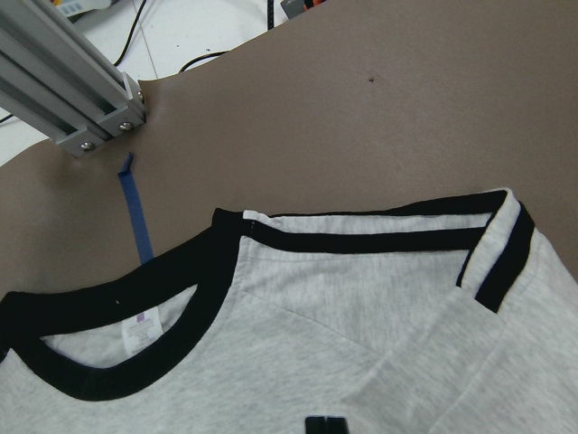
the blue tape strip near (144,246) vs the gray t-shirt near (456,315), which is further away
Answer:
The blue tape strip is further.
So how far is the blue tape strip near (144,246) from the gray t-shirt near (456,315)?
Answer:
Somewhere around 199 mm.
